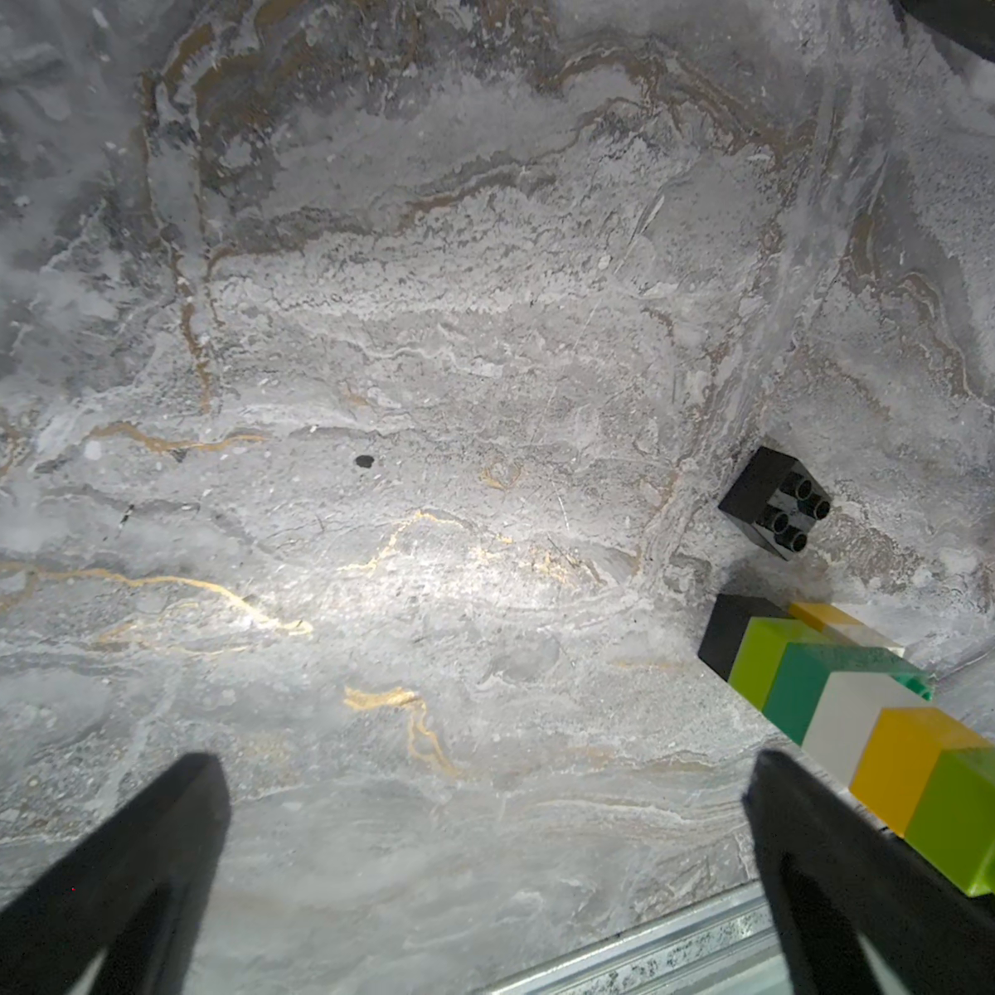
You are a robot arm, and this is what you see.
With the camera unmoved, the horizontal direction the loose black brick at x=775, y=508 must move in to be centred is left.
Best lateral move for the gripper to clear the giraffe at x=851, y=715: left.
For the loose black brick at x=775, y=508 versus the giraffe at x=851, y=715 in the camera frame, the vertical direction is up.
